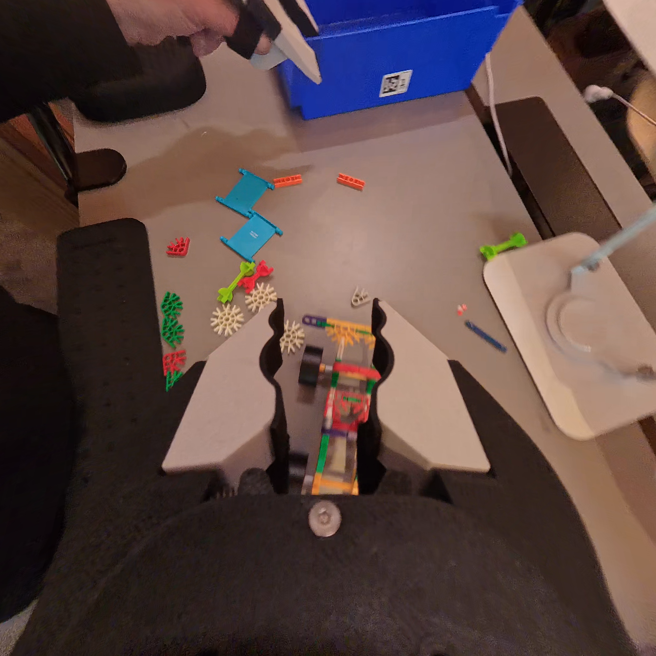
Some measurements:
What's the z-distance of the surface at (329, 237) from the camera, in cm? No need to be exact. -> The depth of the surface at (329, 237) is 36 cm.
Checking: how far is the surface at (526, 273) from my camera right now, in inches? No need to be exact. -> In camera coordinates, the surface at (526, 273) has a depth of 14 in.
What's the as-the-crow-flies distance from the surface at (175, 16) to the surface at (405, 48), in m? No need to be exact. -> Measured in 3D, the distance from the surface at (175, 16) to the surface at (405, 48) is 0.26 m.
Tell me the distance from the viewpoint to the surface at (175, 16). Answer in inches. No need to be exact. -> The surface at (175, 16) sits 10 in from the camera.
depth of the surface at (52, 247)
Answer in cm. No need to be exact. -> From the viewpoint of this photo, the surface at (52, 247) is 140 cm away.
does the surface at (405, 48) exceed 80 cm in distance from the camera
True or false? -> False
